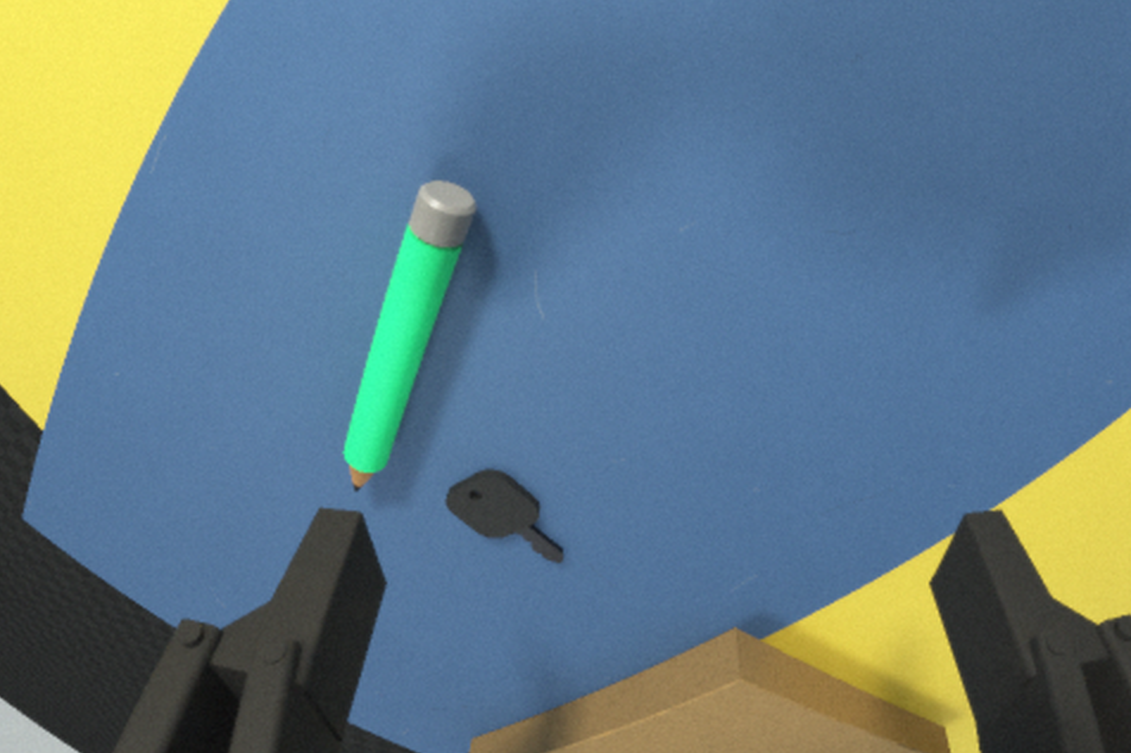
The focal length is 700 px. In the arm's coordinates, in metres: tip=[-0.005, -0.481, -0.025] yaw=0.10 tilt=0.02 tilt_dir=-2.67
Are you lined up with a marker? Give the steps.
Marker: at (407, 324)
Going straight down, the gripper lands at: (661, 369)
Error right in the image ≈ -0.057 m
Error up in the image ≈ 0.020 m
Image right, in the arm's axes = (cos(yaw), sin(yaw)) = (cos(0.10), sin(0.10)) = (0.995, 0.100)
Image up, in the arm's axes = (-sin(yaw), cos(yaw)) = (-0.100, 0.995)
Move = error right × image right + error up × image up = -0.057 × (0.995, 0.100) + 0.020 × (-0.100, 0.995) = (-0.059, 0.014) m
Goal = tip + move = (-0.005, -0.481) + (-0.059, 0.014) = (-0.064, -0.467) m
Distance to move = √((-0.059)² + 0.014²) = 0.061 m
Lined up (within 0.02 m)? 0.061 ≥ 0.02, so no
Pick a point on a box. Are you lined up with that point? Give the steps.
Box: at (711, 744)
Going straight down, the gripper lands at: (661, 369)
Error right in the image ≈ 0.031 m
Error up in the image ≈ -0.175 m
Image right, in the arm's axes = (cos(yaw), sin(yaw)) = (cos(0.10), sin(0.10)) = (0.995, 0.100)
Image up, in the arm's axes = (-sin(yaw), cos(yaw)) = (-0.100, 0.995)
Move = error right × image right + error up × image up = 0.031 × (0.995, 0.100) + (-0.175) × (-0.100, 0.995) = (0.048, -0.171) m
Goal = tip + move = (-0.005, -0.481) + (0.048, -0.171) = (0.043, -0.652) m
Distance to move = √(0.048² + (-0.171)²) = 0.178 m
Lined up (within 0.02 m)? 0.178 ≥ 0.02, so no
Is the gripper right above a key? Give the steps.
Key: at (500, 509)
Going straight down, the gripper lands at: (661, 369)
Error right in the image ≈ -0.044 m
Error up in the image ≈ -0.051 m
Image right, in the arm's axes = (cos(yaw), sin(yaw)) = (cos(0.10), sin(0.10)) = (0.995, 0.100)
Image up, in the arm's axes = (-sin(yaw), cos(yaw)) = (-0.100, 0.995)
Move = error right × image right + error up × image up = -0.044 × (0.995, 0.100) + (-0.051) × (-0.100, 0.995) = (-0.039, -0.055) m
Goal = tip + move = (-0.005, -0.481) + (-0.039, -0.055) = (-0.044, -0.536) m
Distance to move = √((-0.039)² + (-0.055)²) = 0.067 m
Lined up (within 0.02 m)? 0.067 ≥ 0.02, so no
